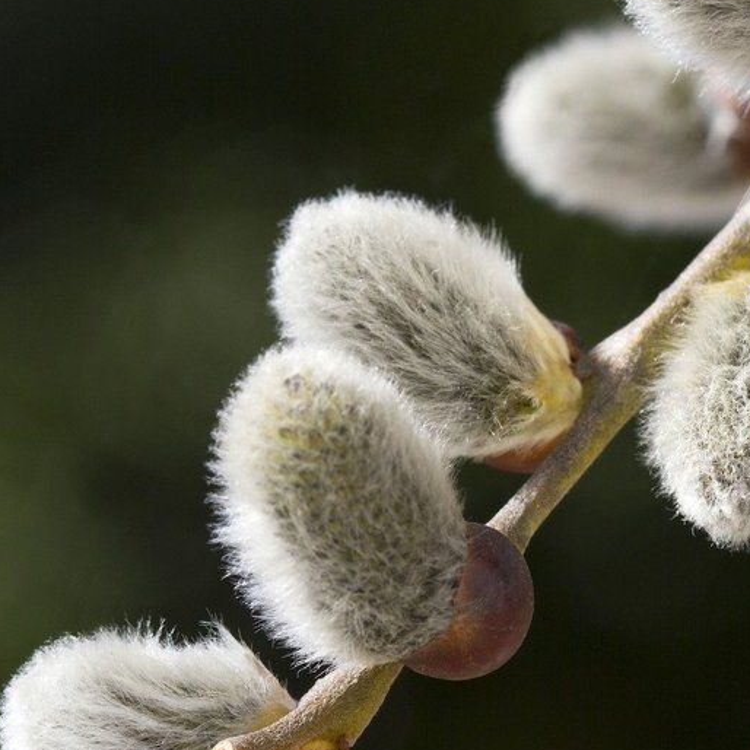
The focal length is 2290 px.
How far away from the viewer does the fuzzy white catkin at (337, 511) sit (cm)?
It's about 10.5 centimetres away.

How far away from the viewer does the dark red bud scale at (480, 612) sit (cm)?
It's about 11.2 centimetres away.

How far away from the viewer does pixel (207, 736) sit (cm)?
It's about 11.5 centimetres away.

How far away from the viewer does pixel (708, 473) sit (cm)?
It's about 11.6 centimetres away.

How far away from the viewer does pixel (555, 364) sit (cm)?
It's about 12.4 centimetres away.

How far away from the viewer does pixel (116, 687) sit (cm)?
It's about 11.3 centimetres away.

